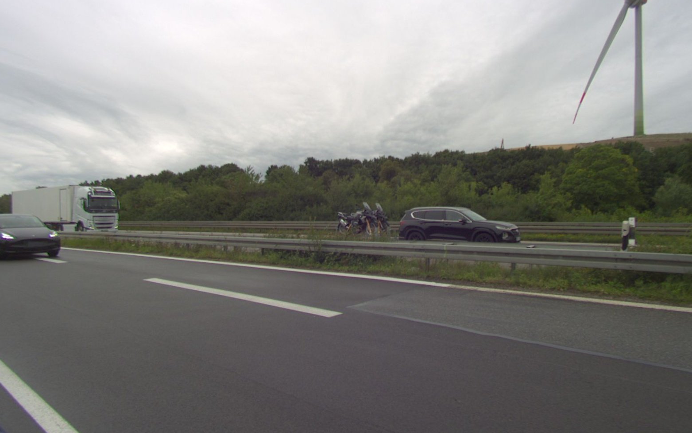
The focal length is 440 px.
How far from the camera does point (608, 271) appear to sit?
8209mm

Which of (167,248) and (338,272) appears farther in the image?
(167,248)

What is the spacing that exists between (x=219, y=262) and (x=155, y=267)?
1915mm

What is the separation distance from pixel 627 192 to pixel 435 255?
55492 mm

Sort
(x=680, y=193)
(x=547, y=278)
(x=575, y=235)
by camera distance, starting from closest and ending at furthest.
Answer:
(x=547, y=278)
(x=575, y=235)
(x=680, y=193)

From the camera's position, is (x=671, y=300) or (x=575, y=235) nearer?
(x=671, y=300)

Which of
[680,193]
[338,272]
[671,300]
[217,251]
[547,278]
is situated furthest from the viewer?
[680,193]

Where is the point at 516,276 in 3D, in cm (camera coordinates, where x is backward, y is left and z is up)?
(-893, -343, -118)

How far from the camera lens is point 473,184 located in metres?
35.2

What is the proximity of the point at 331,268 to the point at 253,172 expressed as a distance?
37.1m

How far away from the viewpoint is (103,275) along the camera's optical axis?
37.6ft

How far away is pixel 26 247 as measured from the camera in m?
17.6

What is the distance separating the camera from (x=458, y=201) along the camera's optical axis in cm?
2822

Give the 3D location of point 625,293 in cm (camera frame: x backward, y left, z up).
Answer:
(-745, -467, -124)

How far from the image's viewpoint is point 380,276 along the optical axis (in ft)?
33.6

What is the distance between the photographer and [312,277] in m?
10.5

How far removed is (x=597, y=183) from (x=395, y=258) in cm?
5453

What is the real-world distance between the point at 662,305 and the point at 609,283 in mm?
1337

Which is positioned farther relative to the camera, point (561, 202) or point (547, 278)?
point (561, 202)

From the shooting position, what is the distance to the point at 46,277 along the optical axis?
1113 centimetres

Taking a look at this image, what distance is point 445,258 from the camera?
31.8 feet

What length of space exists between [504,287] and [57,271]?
38.5 ft

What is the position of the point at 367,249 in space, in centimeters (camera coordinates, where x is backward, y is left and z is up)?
(-1111, -54, -81)
